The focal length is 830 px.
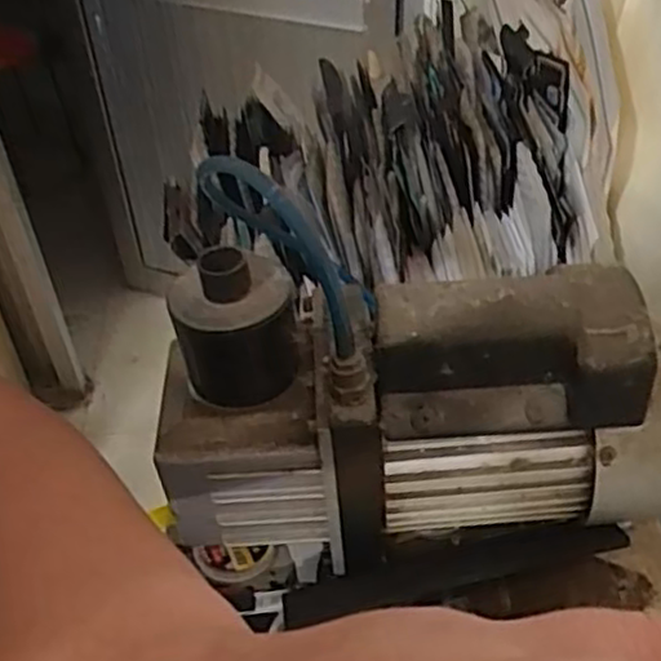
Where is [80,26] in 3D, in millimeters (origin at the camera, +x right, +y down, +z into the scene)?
(-550, -671, 1897)

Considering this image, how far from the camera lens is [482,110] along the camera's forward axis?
0.84 metres

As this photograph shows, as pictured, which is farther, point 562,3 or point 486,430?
point 562,3

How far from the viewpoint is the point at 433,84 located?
0.90 meters

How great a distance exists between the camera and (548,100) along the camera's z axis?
2.595ft

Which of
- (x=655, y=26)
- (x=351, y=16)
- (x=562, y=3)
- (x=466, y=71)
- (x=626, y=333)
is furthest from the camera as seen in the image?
(x=351, y=16)

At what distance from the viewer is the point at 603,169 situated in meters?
0.67

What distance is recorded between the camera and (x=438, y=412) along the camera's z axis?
15.34 inches

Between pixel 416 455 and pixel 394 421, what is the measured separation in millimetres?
23

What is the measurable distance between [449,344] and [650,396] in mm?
104

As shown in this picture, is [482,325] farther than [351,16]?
No

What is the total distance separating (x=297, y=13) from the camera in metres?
1.57

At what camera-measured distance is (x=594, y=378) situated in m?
0.37

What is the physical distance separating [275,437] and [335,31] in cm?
133.4

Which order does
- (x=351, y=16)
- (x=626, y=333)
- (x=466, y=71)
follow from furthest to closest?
(x=351, y=16)
(x=466, y=71)
(x=626, y=333)

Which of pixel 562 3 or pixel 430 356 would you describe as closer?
pixel 430 356

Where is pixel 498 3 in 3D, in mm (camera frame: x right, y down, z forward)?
(200, -385, 984)

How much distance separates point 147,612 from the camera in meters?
0.19

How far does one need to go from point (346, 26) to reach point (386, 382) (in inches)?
52.95

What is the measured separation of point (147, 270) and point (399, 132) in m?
1.52

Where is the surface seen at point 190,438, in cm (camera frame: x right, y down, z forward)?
(-6.6, 5.1, 39.2)

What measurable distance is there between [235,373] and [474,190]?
1.528ft

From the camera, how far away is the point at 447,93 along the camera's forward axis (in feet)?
2.85
